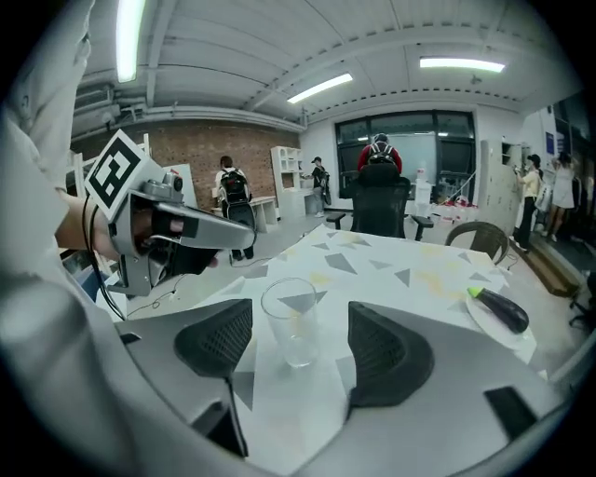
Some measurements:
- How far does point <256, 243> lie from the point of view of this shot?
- 2.51 m
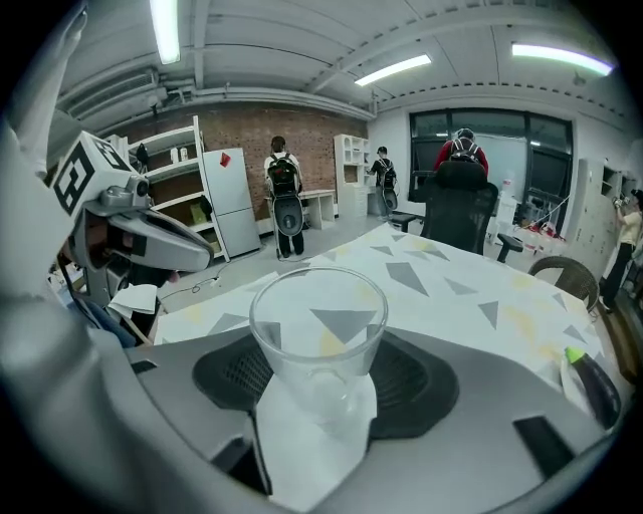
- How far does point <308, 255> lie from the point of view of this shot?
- 2.05 m
